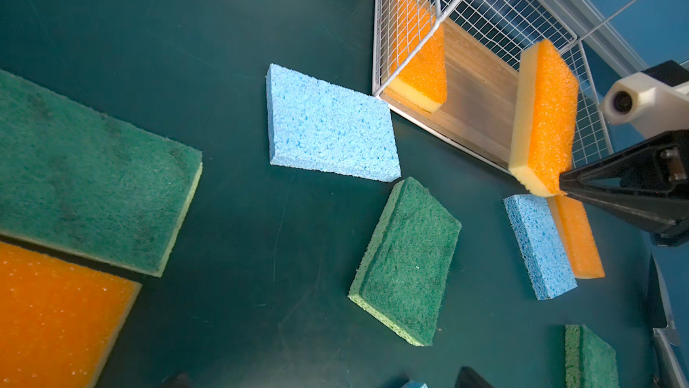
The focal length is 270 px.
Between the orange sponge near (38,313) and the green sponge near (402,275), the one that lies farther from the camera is the green sponge.
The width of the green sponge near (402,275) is 7.1 centimetres.
